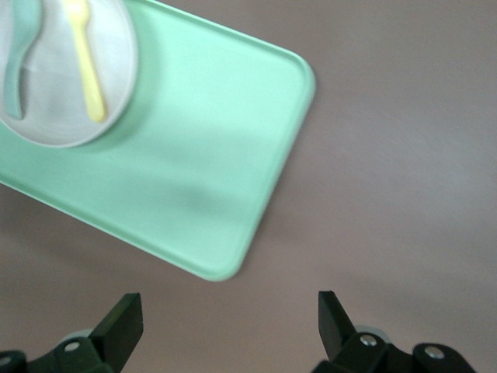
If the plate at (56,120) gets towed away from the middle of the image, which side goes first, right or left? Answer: left
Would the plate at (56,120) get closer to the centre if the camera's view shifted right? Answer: no
